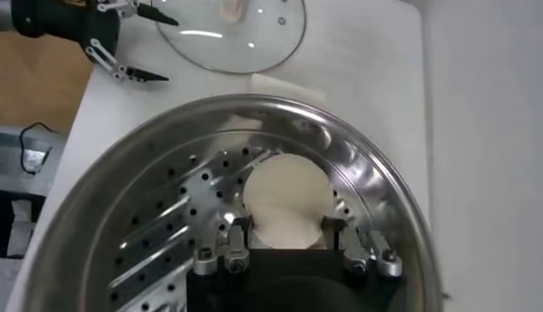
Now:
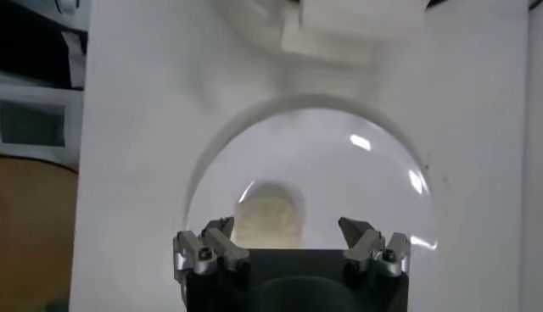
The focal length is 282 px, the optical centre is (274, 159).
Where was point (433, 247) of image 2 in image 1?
out of view
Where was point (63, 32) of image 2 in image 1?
[13, 202]
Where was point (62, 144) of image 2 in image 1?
out of view
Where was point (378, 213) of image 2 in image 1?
out of view
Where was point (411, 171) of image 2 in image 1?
out of view
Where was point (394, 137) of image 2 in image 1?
out of view
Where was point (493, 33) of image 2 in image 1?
out of view
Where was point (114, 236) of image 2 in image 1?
out of view
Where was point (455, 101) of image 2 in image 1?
out of view
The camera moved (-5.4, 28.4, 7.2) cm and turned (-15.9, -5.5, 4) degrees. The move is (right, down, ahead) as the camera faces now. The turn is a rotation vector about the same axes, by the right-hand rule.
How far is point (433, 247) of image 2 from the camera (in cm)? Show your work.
In image 1: out of view, so can't triangulate
Depth by eye ≈ 37.9 cm
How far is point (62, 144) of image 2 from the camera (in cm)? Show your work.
In image 1: out of view, so can't triangulate
Depth by eye ≈ 83.0 cm
